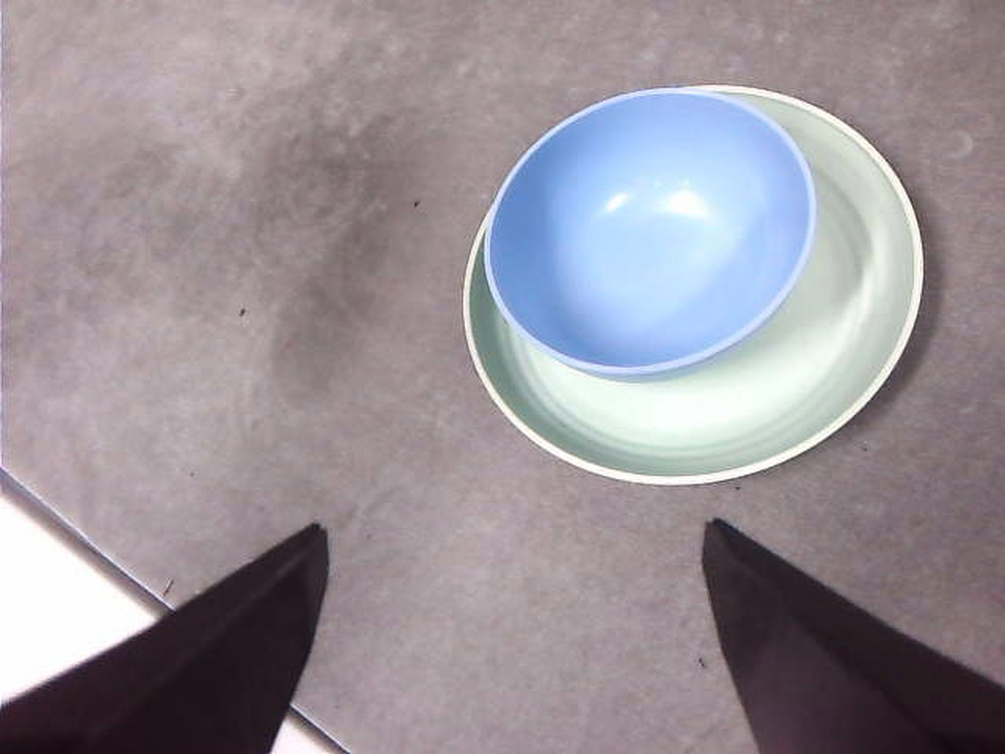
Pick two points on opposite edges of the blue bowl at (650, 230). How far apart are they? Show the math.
True size ≈ 13.6 cm
Opposite edges: (498, 307), (802, 155)
Apparent size = √((802 - 498)² + (307 - 155)²) = 340 px
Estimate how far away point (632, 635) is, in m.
0.290
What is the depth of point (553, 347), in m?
0.297
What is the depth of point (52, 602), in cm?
38.1
